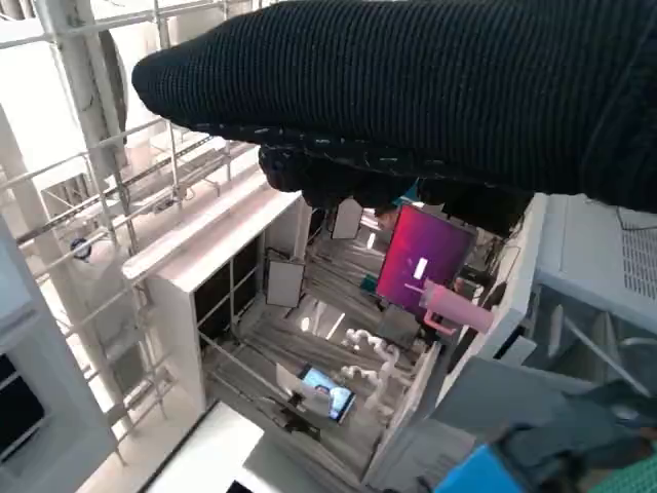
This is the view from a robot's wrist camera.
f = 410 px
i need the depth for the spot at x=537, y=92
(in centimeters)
About 5.5 centimeters
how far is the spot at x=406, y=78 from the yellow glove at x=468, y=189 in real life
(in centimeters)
Yellow glove not found
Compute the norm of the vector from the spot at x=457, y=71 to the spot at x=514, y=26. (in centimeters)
About 0.9 centimeters
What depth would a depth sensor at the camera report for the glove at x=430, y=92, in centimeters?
About 6.1 centimeters
